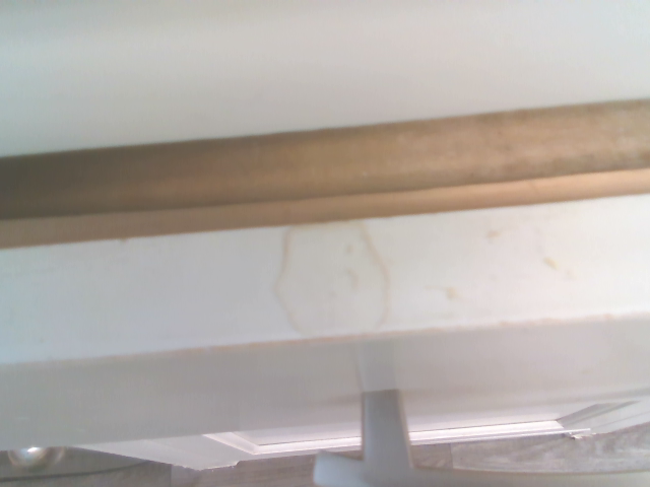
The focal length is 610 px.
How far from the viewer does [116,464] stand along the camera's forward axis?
2.840ft

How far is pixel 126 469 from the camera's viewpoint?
0.899 meters

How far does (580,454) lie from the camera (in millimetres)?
905

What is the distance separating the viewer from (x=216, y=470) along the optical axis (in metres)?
0.897

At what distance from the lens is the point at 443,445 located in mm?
912

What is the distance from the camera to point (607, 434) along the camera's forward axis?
0.913 meters
